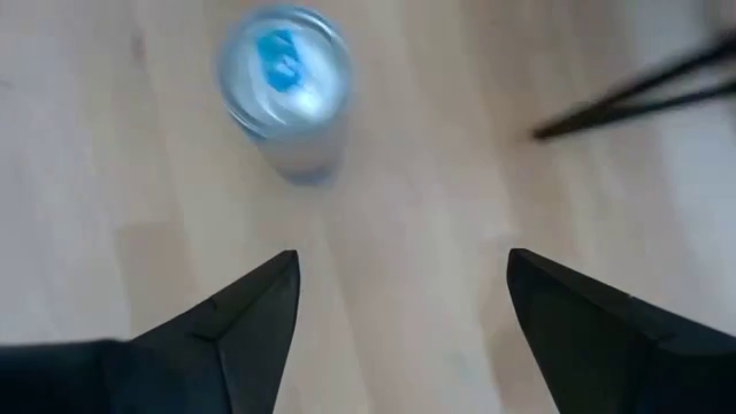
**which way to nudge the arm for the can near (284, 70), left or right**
left

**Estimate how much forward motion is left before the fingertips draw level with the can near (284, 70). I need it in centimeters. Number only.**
5.8

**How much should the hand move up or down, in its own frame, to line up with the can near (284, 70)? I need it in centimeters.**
up: 5.4

